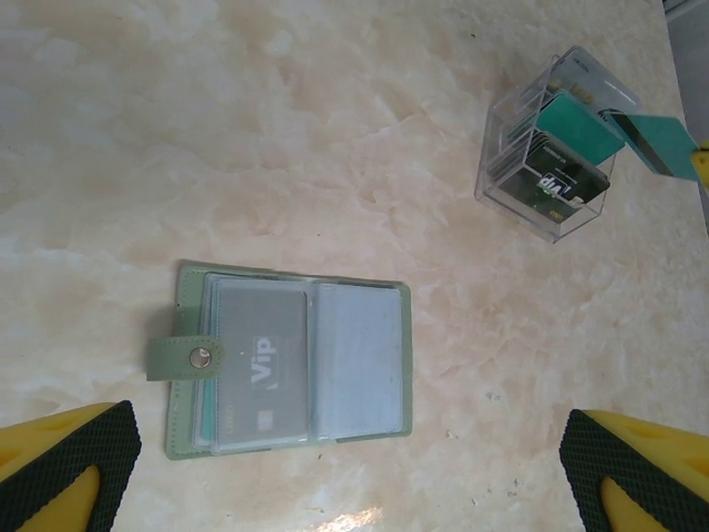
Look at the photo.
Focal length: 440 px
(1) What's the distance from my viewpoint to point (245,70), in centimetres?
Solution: Around 28.5cm.
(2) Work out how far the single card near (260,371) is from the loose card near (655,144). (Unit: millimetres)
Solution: The distance is about 307mm.
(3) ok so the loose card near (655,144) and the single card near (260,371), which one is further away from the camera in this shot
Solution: I think the loose card.
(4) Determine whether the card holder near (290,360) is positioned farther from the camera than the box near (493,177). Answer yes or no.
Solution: no
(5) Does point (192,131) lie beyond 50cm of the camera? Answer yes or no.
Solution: no
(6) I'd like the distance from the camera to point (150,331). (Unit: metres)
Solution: It's 0.235m away.
